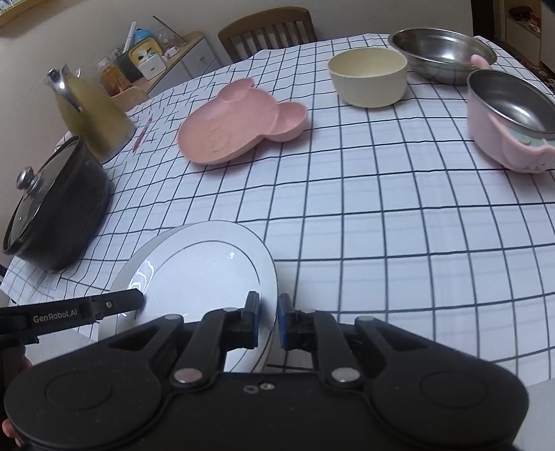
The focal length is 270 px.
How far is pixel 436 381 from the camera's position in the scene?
0.047 m

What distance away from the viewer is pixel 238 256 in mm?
178

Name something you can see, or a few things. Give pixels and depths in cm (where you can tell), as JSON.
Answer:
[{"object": "black lidded pot", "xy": [55, 214], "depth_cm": 30.4}, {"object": "yellow jug", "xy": [91, 114], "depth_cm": 46.5}, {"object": "steel bowl", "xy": [442, 55], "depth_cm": 33.7}, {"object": "steel liner", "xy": [513, 103]}]

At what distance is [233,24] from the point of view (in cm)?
94.1

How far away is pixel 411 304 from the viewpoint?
18.4 cm

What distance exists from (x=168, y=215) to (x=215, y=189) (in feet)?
0.241

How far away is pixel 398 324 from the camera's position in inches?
7.05

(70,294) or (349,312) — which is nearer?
(349,312)

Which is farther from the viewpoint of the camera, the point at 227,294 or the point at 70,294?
the point at 70,294

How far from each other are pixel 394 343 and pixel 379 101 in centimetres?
32.0

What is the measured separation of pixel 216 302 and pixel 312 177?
0.177 m

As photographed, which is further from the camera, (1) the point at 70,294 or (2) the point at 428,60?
(1) the point at 70,294

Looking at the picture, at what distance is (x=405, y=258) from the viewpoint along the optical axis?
206 mm

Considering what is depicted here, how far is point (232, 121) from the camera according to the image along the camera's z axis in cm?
41.2

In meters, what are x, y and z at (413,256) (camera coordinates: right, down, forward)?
(0.115, 0.025, 0.204)

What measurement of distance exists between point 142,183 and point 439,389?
0.474 metres

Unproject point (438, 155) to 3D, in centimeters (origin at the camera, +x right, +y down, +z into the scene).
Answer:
(17.8, -7.8, 24.9)

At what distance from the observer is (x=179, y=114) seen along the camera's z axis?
1.699 ft
